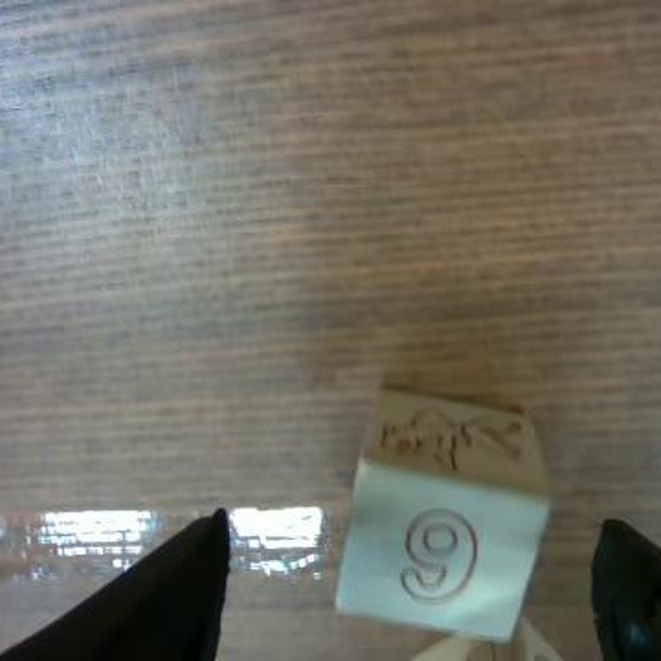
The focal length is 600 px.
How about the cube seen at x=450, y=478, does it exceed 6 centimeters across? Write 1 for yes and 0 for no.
0

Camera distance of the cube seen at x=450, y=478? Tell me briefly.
It's about 9.0 centimeters away.

